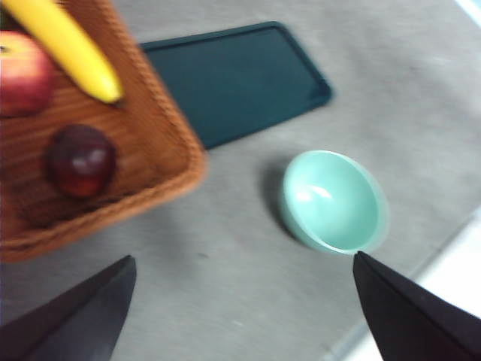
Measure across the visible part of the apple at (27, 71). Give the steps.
Actual span ≈ 6.9 cm
Edges: (27, 37), (27, 114)
Span in the image = 114 - 37 = 77 px
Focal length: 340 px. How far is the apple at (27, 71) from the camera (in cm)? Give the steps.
Depth = focal length × actual span / span in the image = 340 × 6.9 / 77 = 30.5 cm
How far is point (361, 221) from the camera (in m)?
0.408
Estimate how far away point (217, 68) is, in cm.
46.9
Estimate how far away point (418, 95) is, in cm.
61.0
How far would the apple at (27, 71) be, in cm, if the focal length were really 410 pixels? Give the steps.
Depth = focal length × actual span / span in the image = 410 × 6.9 / 77 = 36.7 cm
